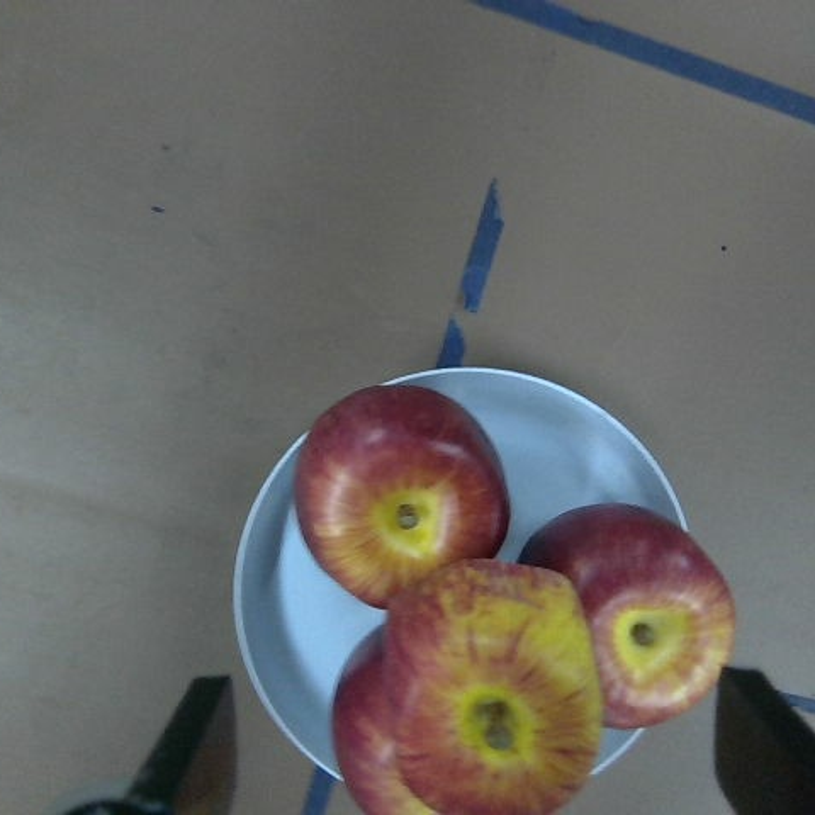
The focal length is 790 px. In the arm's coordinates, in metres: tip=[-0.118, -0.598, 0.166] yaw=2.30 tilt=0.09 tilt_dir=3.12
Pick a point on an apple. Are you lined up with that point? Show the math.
Apple: pixel (656, 598)
Where the gripper would land: (446, 613)
Offset right in the picture ≈ 0.074 m
Offset up in the picture ≈ -0.011 m
Picture right, in the arm's axes = (cos(yaw), sin(yaw)) = (cos(2.30), sin(2.30)) = (-0.666, 0.746)
Picture up, in the arm's axes = (-sin(yaw), cos(yaw)) = (-0.746, -0.666)
Move = offset right · picture right + offset up · picture up = 0.074 · (-0.666, 0.746) + (-0.011) · (-0.746, -0.666) = (-0.041, 0.063) m
Target = tip + move = (-0.118, -0.598) + (-0.041, 0.063) = (-0.159, -0.535) m
Length of the move = √((-0.041)² + 0.063²) = 0.075 m
Lined up (within 0.02 m)? 0.075 ≥ 0.02, so no
